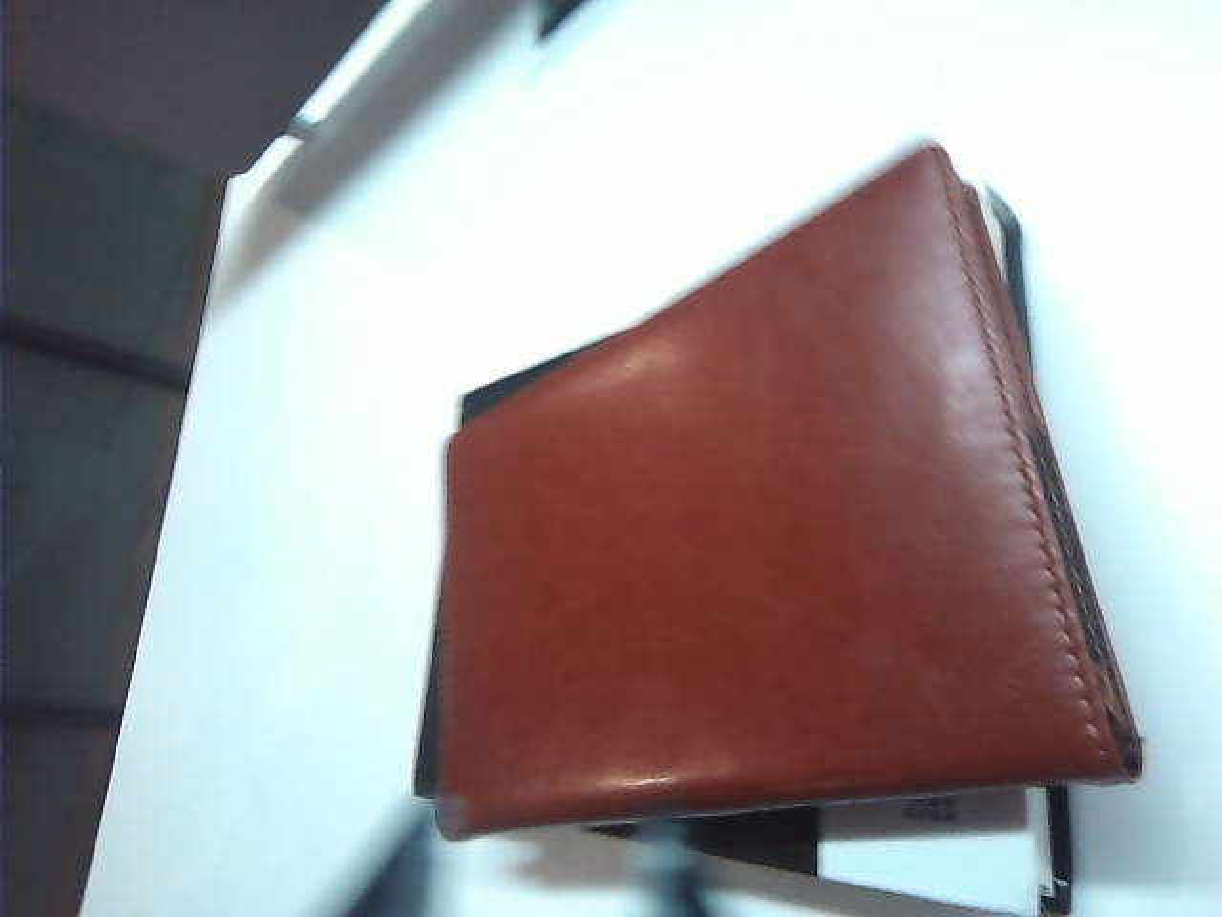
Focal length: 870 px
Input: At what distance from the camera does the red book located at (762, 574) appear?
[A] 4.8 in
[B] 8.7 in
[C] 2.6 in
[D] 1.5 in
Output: B
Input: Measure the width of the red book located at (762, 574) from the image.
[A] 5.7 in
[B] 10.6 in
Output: A
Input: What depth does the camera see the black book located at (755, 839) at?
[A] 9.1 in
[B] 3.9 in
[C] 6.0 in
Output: A
